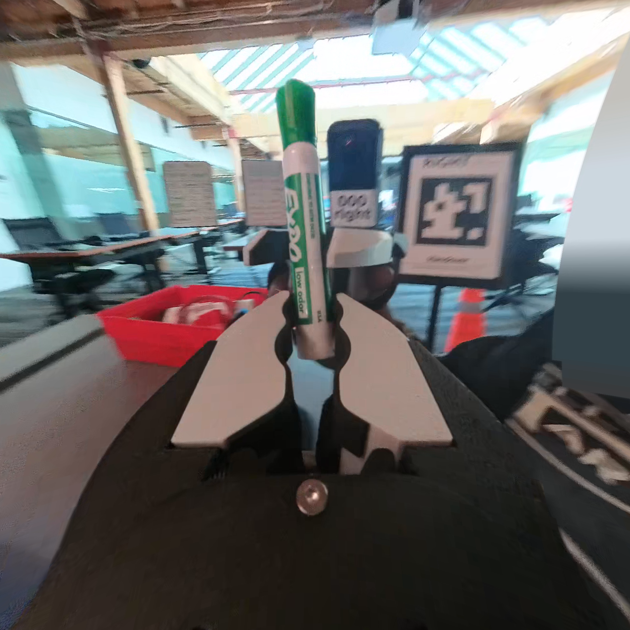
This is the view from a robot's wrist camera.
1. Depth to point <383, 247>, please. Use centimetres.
~13.4 centimetres
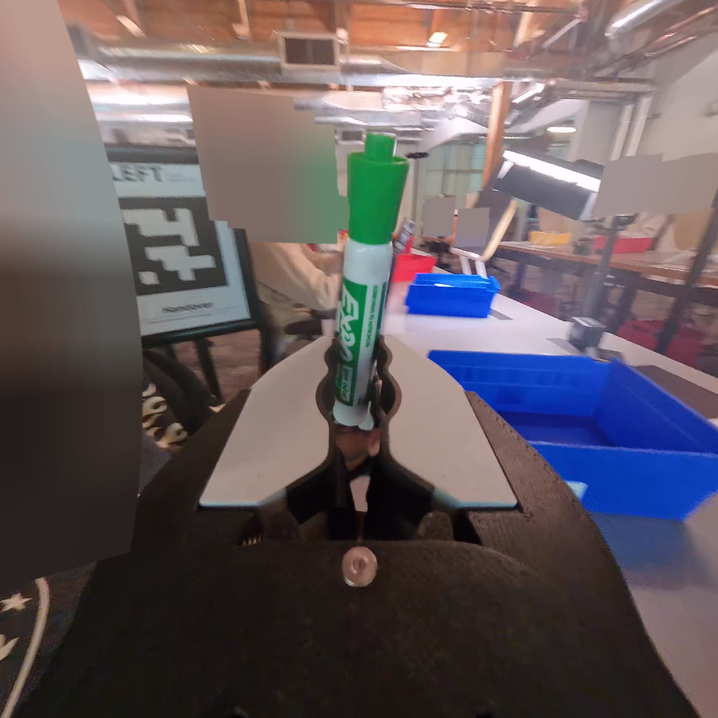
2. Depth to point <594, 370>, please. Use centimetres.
~45.8 centimetres
